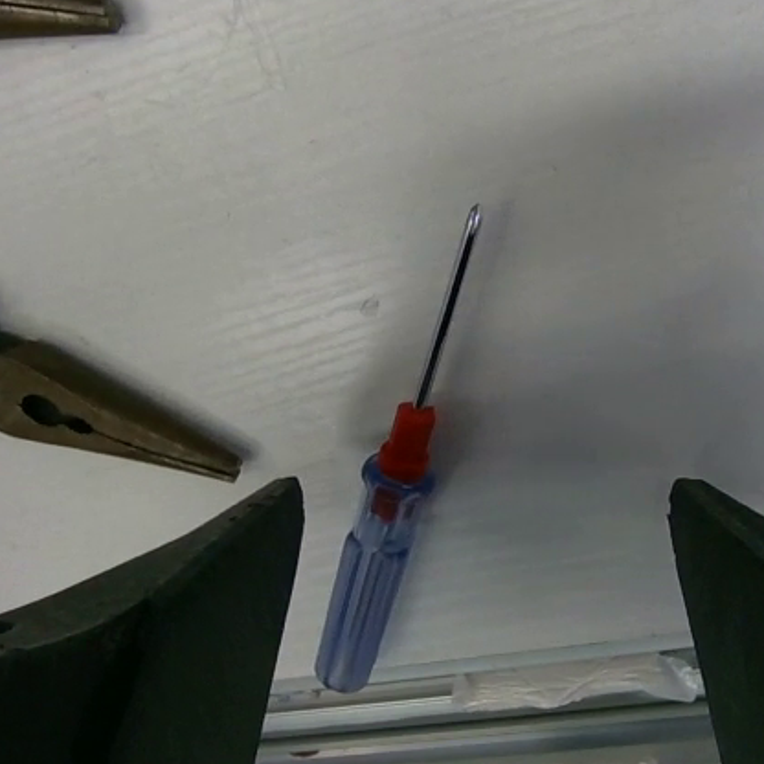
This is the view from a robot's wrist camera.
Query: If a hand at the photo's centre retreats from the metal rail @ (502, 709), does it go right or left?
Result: Left
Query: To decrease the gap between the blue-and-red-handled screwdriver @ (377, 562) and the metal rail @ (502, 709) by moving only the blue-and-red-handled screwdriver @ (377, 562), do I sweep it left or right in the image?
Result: Right
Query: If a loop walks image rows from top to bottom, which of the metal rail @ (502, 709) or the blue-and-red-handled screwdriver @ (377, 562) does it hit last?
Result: The metal rail
